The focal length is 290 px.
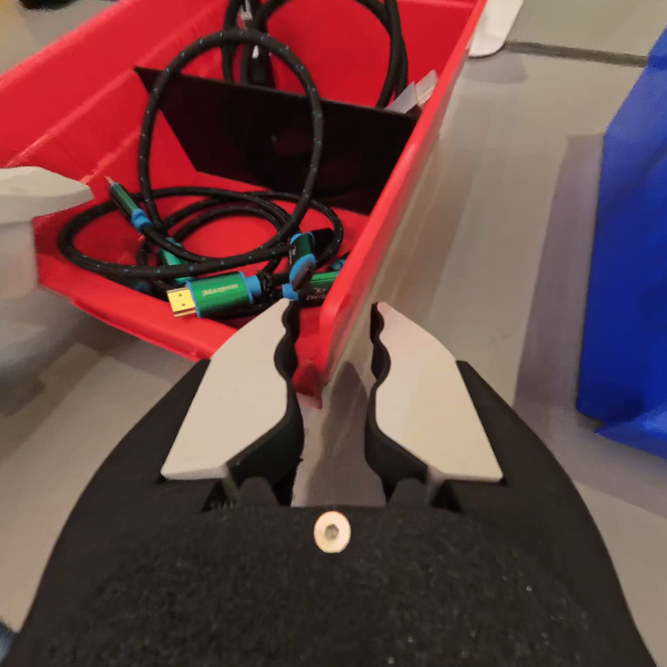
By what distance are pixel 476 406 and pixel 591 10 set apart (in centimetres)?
56.2

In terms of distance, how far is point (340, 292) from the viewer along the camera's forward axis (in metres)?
0.096

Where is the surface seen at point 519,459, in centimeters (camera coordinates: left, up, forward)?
(-4.1, -2.8, 6.5)

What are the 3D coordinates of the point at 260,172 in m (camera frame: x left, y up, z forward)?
(0.057, 0.127, 0.228)

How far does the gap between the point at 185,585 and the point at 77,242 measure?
229 millimetres

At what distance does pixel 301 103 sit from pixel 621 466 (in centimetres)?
26.1

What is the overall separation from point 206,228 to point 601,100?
38.2cm

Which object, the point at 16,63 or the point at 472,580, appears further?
the point at 16,63

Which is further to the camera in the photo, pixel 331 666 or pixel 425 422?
pixel 425 422

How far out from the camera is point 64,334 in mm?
202

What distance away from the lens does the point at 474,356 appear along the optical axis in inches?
7.00

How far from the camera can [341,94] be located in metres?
0.262

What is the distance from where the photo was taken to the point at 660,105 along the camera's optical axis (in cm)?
16.9

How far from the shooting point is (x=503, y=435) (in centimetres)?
7.0

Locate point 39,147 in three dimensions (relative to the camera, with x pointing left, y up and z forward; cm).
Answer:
(16.5, 10.5, 16.5)

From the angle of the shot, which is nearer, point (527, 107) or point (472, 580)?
point (472, 580)

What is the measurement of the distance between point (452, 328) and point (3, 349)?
298mm

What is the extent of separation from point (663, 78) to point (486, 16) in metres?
0.285

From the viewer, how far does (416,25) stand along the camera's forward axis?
8.31 inches

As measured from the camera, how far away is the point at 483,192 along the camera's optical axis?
234mm

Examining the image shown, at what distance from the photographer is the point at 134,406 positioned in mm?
178

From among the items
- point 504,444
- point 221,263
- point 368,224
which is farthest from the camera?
point 221,263

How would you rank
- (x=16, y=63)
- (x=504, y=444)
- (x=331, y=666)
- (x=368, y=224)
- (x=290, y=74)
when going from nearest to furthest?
(x=331, y=666), (x=504, y=444), (x=368, y=224), (x=290, y=74), (x=16, y=63)
